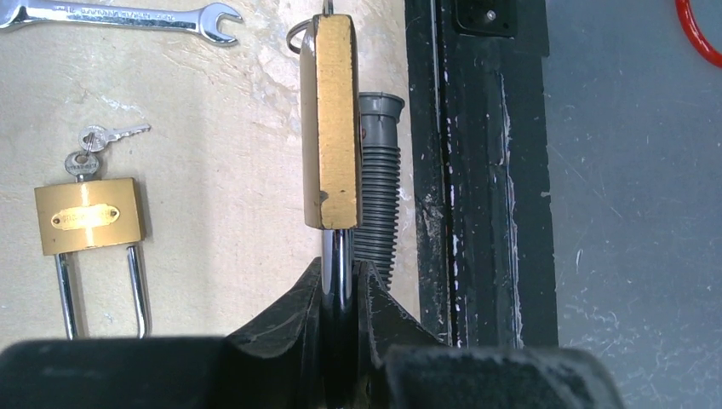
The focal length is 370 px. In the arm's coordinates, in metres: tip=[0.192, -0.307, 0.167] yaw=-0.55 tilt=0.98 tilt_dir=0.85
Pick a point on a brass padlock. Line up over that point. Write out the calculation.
Brass padlock: pixel (88, 209)
Where the gripper would land: (306, 257)
Gap right in the image: about -0.147 m
Gap up in the image: about 0.032 m
Image right, in the arm's axes = (cos(yaw), sin(yaw)) = (cos(-0.55), sin(-0.55)) = (0.853, -0.523)
Image up, in the arm's axes = (-sin(yaw), cos(yaw)) = (0.523, 0.853)
Move = gap right * image right + gap up * image up = -0.147 * (0.853, -0.523) + 0.032 * (0.523, 0.853) = (-0.109, 0.104) m
Target = tip + move = (0.192, -0.307) + (-0.109, 0.104) = (0.083, -0.203) m
Length of the move = sqrt((-0.109)^2 + 0.104^2) = 0.151 m
Lined up before moving (within 0.02 m)? 0.151 >= 0.02, so no
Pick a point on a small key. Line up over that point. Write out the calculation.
Small key: pixel (81, 161)
Where the gripper would land: (306, 257)
Gap right in the image: about -0.160 m
Gap up in the image: about 0.065 m
Image right, in the arm's axes = (cos(yaw), sin(yaw)) = (cos(-0.55), sin(-0.55)) = (0.853, -0.523)
Image up, in the arm's axes = (-sin(yaw), cos(yaw)) = (0.523, 0.853)
Move = gap right * image right + gap up * image up = -0.160 * (0.853, -0.523) + 0.065 * (0.523, 0.853) = (-0.102, 0.139) m
Target = tip + move = (0.192, -0.307) + (-0.102, 0.139) = (0.090, -0.168) m
Length of the move = sqrt((-0.102)^2 + 0.139^2) = 0.172 m
Lined up before moving (within 0.02 m)? 0.172 >= 0.02, so no
